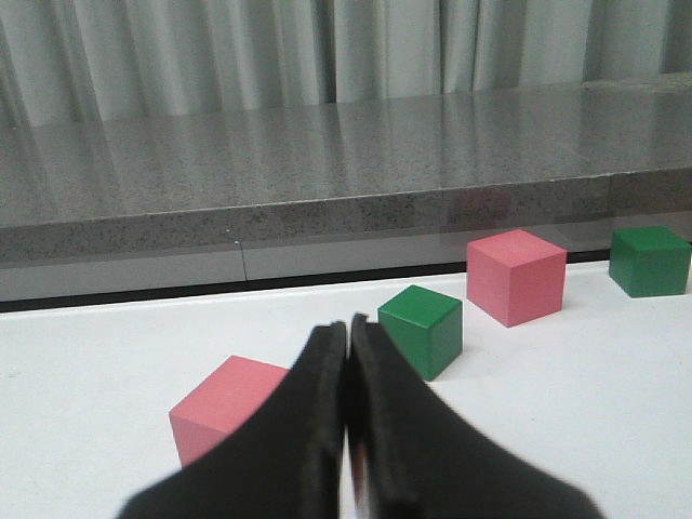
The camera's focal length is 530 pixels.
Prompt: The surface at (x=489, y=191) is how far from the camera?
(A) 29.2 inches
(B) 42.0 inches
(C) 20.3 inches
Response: (C)

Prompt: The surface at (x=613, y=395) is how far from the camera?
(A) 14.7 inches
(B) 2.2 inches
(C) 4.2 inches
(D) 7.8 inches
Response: (A)

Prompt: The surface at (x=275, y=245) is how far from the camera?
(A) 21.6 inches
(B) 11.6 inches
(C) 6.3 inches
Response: (A)

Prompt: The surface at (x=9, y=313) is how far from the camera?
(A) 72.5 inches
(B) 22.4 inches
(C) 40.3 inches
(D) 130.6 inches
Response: (B)

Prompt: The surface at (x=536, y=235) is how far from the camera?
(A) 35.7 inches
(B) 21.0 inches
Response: (B)

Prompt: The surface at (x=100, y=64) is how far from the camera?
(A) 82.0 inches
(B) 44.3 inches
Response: (B)

